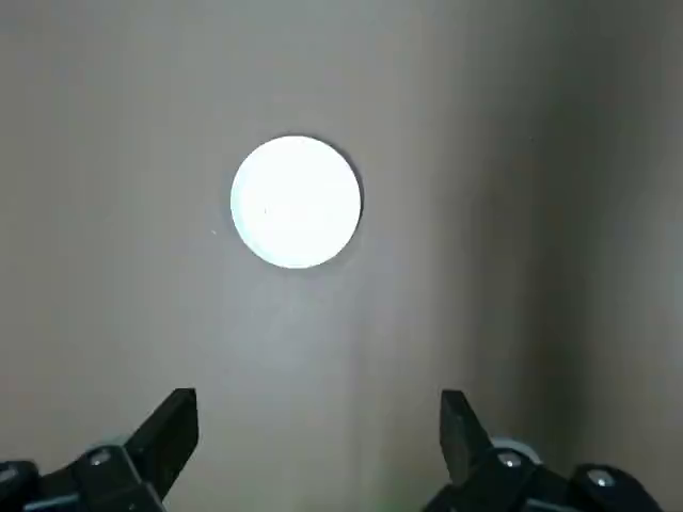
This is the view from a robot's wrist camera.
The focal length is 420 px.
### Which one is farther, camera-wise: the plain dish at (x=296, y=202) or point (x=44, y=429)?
point (x=44, y=429)

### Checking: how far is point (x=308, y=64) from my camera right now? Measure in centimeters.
56.8 centimeters

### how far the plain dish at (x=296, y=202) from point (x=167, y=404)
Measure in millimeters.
482 millimeters

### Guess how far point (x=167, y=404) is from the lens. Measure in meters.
0.127 meters

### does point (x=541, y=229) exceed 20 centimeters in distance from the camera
yes

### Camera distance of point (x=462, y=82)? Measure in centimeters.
55.8 centimeters

